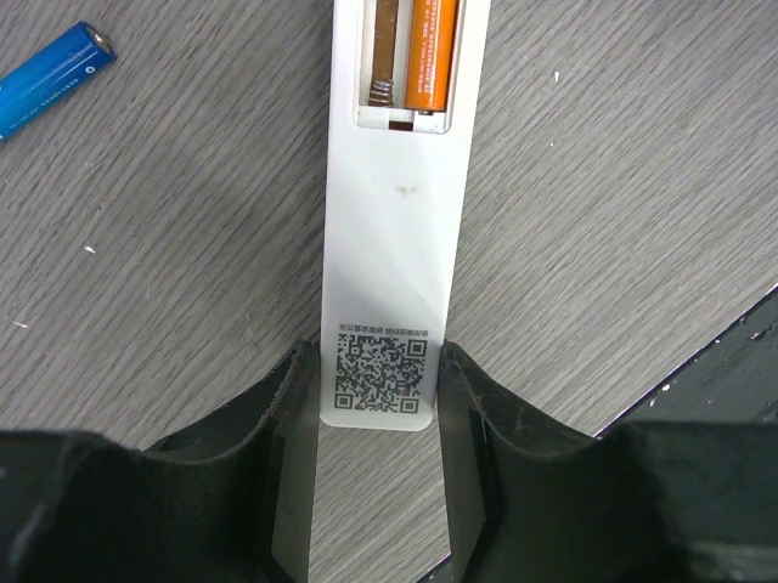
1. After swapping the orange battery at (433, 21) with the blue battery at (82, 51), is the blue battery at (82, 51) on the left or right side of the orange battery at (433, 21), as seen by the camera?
right
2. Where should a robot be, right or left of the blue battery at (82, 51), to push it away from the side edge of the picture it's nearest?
left
